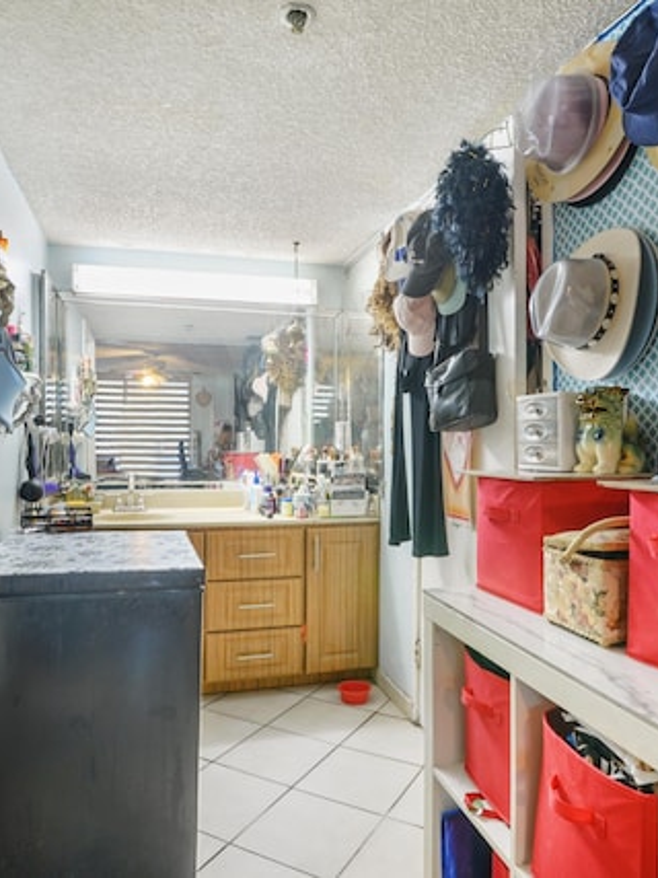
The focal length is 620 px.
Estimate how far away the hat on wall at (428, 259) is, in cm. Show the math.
Edge pixels: (432, 210), (421, 297)
Actual span ~ 30.6 cm
Span in pixels = sqrt((432 - 421)**2 + (297 - 210)**2) = 88 px
Depth = focal length * actual span / span in pixels = 620 * 30.6 / 88 = 215.6 cm
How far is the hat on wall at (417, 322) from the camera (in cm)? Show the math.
Edge pixels: (414, 297), (414, 357)
Actual span ~ 22.1 cm
Span in pixels = 357 - 297 = 60 px
Depth = focal length * actual span / span in pixels = 620 * 22.1 / 60 = 228.4 cm
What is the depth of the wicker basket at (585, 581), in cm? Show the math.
Edge pixels: (605, 518), (605, 647)
Actual span ~ 26.0 cm
Span in pixels = 647 - 518 = 129 px
Depth = focal length * actual span / span in pixels = 620 * 26.0 / 129 = 125.0 cm
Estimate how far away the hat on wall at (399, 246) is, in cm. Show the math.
Edge pixels: (406, 211), (393, 284)
Actual span ~ 29.8 cm
Span in pixels = sqrt((406 - 393)**2 + (284 - 211)**2) = 74 px
Depth = focal length * actual span / span in pixels = 620 * 29.8 / 74 = 249.7 cm
